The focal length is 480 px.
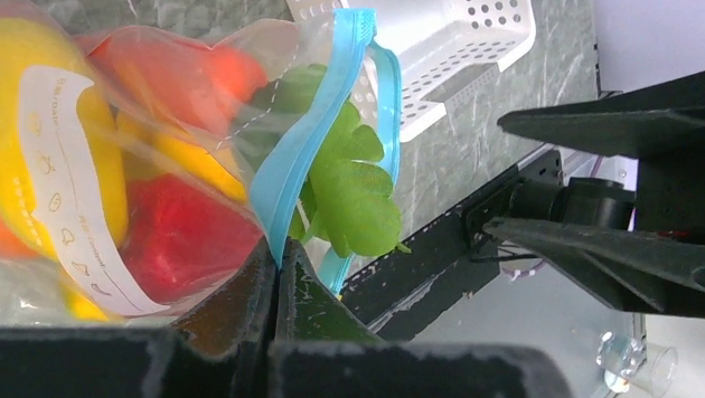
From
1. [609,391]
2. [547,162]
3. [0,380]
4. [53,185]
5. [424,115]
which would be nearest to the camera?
[0,380]

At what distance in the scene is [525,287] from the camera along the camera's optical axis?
2.292 ft

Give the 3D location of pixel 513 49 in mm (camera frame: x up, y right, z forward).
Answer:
(140, 149, 466)

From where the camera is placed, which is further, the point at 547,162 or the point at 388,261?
the point at 547,162

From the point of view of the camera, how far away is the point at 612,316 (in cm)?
89.7

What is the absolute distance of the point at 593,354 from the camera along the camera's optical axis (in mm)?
878

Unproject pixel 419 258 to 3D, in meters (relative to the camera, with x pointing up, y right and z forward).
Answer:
(-0.066, 0.073, 0.550)

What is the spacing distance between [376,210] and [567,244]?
0.303 ft

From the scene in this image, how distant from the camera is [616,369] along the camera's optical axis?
0.883m

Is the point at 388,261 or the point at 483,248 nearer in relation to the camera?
the point at 388,261

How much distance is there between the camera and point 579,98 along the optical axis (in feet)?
2.336

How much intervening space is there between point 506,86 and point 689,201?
40.4 centimetres

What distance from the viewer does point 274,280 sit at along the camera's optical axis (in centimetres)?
10.6

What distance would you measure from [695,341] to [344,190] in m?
1.188

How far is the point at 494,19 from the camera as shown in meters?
0.496

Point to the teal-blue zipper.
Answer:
[312, 142]

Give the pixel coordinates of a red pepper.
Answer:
(178, 243)

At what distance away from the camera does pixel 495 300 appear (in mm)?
657

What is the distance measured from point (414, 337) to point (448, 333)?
61 millimetres
